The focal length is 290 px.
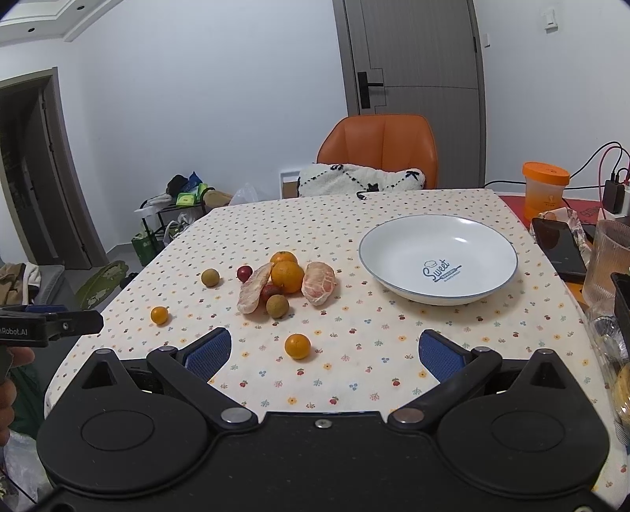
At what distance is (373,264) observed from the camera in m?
0.369

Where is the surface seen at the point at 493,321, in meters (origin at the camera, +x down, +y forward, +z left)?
(0.067, 0.279, -0.186)

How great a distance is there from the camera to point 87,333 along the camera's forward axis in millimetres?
170

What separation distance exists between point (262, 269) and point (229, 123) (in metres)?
1.773

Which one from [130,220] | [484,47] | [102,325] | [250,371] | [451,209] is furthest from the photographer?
[130,220]

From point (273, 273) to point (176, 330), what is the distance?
5.88 inches

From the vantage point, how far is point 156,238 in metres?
2.123

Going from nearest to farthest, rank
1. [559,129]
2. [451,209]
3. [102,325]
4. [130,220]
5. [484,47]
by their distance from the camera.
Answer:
[102,325] → [451,209] → [559,129] → [484,47] → [130,220]

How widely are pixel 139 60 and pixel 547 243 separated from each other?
2.587m

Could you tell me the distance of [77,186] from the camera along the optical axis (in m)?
1.936

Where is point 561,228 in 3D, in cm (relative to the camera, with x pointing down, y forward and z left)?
(-5.6, 38.7, -41.4)

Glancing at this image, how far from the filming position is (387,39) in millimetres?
1375

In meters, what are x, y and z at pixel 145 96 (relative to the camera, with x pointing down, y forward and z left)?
(-1.250, 1.683, 1.357)

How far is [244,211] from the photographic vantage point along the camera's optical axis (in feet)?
2.255

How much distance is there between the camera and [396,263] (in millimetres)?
394

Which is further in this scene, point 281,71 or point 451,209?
point 281,71

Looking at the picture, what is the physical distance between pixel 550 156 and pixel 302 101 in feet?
4.727

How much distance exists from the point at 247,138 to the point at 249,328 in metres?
1.793

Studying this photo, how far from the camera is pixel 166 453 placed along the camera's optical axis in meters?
0.040

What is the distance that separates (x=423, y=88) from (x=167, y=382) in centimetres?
191.7

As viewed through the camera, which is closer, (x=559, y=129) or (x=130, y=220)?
(x=559, y=129)

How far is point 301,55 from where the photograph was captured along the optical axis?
149.9cm
